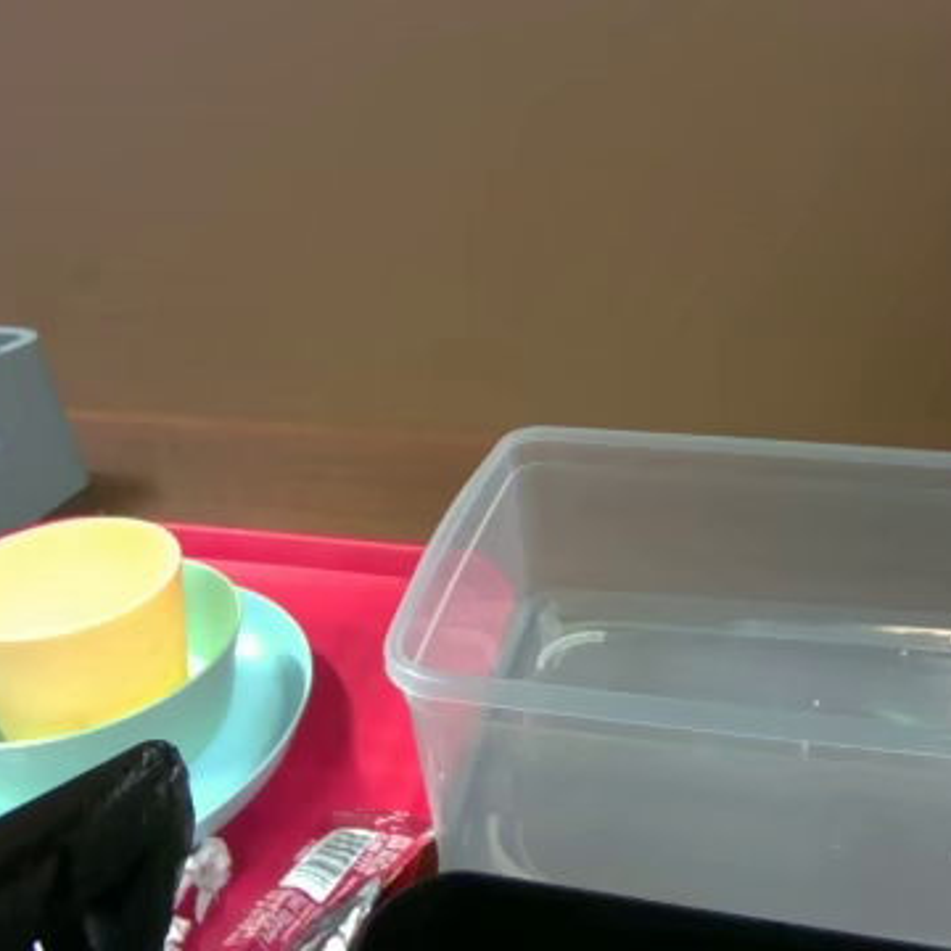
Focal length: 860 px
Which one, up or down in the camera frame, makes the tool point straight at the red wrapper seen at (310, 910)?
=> Down.
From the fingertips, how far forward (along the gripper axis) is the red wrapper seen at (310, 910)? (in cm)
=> 10.7 centimetres from the fingertips.
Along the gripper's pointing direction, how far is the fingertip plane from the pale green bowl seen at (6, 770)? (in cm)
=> Approx. 13.7 centimetres.
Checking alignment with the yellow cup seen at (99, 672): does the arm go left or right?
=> Hmm, left.
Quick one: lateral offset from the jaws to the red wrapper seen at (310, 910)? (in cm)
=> Roughly 8.8 centimetres to the left for the red wrapper seen at (310, 910).
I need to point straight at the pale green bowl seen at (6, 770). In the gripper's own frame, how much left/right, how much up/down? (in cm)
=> To center the pale green bowl seen at (6, 770) on the tool axis, the gripper moves 19.3 centimetres to the left and 13.1 centimetres down.
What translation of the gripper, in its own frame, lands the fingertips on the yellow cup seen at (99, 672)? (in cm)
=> In the tool frame, the offset from the fingertips to the yellow cup seen at (99, 672) is 16.5 centimetres to the left, 10.4 centimetres down and 15.3 centimetres forward.
